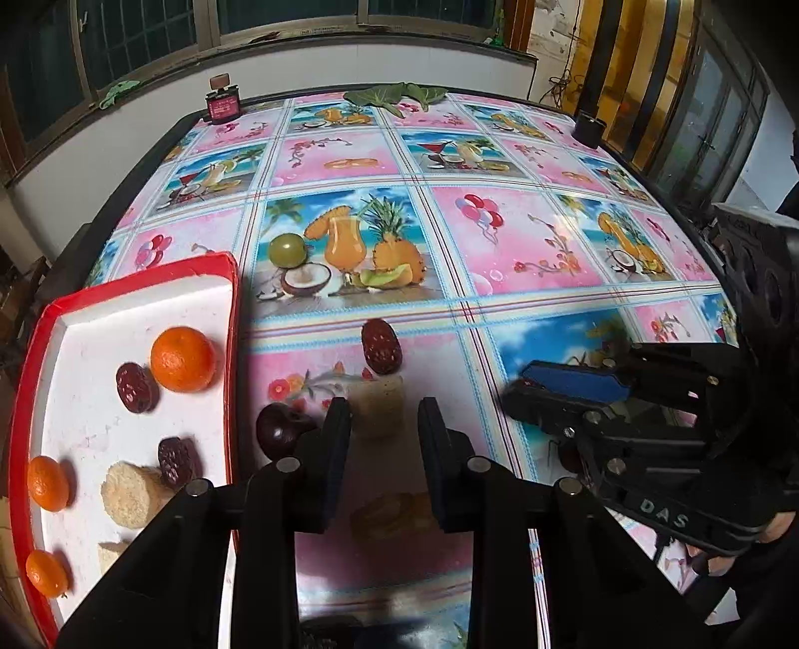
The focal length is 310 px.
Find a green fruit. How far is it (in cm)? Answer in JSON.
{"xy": [286, 250], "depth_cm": 18.8}
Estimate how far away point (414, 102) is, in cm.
41.8
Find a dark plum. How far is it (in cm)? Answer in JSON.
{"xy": [280, 430], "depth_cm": 12.1}
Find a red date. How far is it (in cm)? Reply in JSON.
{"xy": [381, 346], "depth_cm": 15.2}
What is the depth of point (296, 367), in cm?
16.2
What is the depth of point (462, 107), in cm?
42.5
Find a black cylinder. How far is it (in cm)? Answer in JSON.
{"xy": [590, 128], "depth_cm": 38.3}
